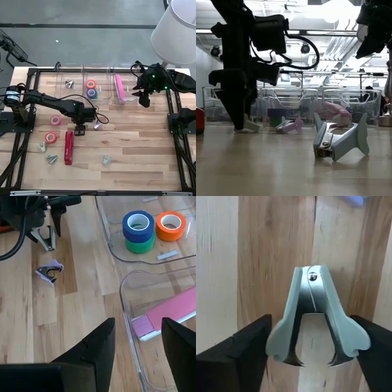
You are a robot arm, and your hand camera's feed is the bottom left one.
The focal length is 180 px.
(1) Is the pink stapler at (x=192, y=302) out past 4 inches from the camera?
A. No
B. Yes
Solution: B
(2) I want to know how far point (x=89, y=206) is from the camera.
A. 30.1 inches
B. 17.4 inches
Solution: B
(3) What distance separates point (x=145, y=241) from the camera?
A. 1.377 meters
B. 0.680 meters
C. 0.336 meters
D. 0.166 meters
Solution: C
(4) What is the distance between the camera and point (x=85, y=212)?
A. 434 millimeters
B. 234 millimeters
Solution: A
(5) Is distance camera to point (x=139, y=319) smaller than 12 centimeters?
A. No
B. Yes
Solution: A
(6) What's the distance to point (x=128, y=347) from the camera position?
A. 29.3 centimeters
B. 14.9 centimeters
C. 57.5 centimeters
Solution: A
